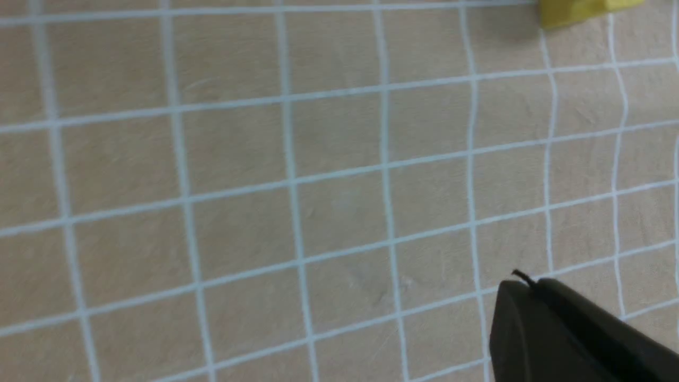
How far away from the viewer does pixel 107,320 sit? 8.3 in
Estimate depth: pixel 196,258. 8.6 in
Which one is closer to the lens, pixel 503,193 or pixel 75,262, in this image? pixel 75,262
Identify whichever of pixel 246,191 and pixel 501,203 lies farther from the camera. pixel 501,203
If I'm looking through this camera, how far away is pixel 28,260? 7.8 in
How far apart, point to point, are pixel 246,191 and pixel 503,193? 5.4 in
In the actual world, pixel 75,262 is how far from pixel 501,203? 8.2 in
